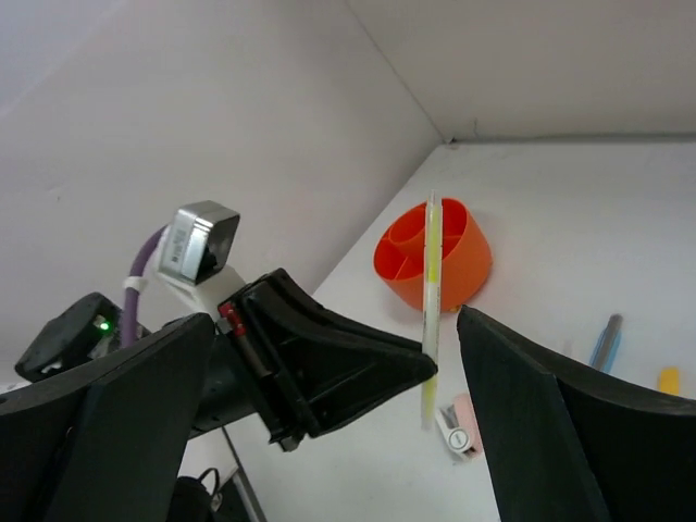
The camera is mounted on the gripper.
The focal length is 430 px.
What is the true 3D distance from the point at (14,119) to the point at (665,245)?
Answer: 34 in.
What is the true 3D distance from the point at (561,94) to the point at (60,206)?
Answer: 31 in.
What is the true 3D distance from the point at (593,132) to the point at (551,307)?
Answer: 13 in.
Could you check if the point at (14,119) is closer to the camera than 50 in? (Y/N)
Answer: Y.
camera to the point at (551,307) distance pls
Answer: 20 in.
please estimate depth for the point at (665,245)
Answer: 18 in.
